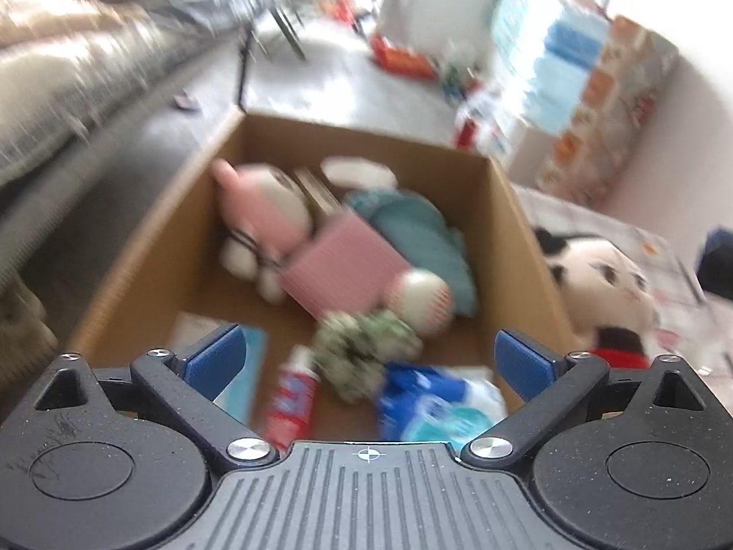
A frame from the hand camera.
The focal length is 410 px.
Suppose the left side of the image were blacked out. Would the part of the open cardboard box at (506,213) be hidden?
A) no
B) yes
A
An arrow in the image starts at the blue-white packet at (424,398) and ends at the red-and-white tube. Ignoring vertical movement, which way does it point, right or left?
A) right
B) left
B
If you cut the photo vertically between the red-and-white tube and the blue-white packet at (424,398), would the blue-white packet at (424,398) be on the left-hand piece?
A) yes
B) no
B
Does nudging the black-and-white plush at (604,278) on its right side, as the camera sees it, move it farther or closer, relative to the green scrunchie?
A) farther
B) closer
B
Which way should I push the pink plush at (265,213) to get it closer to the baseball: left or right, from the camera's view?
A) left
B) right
B
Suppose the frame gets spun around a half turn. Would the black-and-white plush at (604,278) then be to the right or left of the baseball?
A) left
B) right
A
